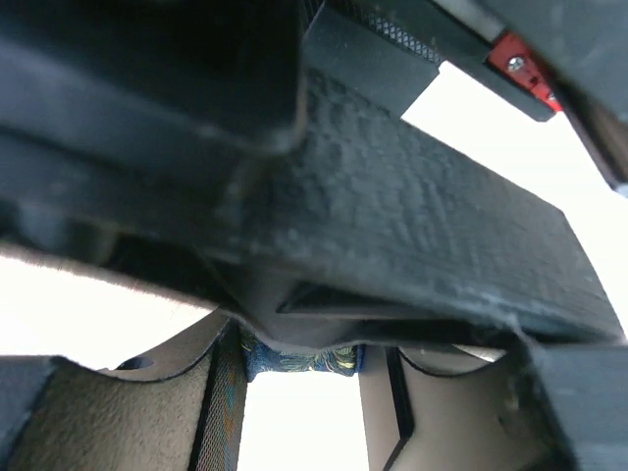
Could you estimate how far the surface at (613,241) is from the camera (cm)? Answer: About 15.3 centimetres
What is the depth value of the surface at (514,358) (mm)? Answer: About 36 millimetres
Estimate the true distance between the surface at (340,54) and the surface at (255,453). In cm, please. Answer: About 18.1 centimetres
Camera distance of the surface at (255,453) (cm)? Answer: About 18.7 centimetres
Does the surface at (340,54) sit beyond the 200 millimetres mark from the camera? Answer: No
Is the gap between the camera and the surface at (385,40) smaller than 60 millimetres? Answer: No
